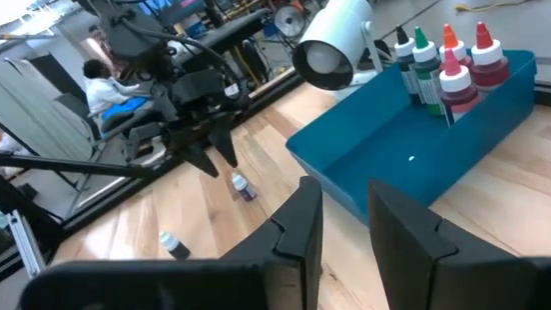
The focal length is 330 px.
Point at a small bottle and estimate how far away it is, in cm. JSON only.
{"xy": [459, 95], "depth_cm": 31.4}
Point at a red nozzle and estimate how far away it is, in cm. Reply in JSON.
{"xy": [484, 38], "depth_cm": 32.2}
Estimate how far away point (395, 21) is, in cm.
342.3
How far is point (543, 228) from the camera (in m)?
0.254
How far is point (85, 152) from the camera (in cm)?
425.4
